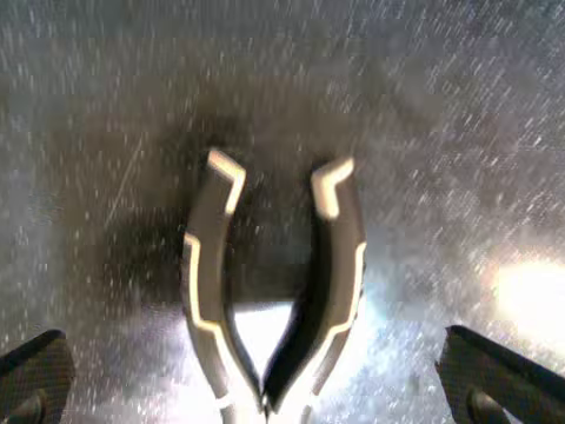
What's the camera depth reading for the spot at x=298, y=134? around 12.7 centimeters
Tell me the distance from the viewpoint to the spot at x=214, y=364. around 11.1 centimeters
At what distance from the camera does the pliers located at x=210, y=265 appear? around 10.9 centimeters
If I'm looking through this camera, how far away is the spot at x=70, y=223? around 11.7 centimeters
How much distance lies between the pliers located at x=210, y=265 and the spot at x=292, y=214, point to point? around 3.6 centimeters
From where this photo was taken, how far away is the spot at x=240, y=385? around 11.5 centimeters
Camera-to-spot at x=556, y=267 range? around 15.4 centimeters
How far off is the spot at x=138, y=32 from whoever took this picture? around 11.2 centimeters
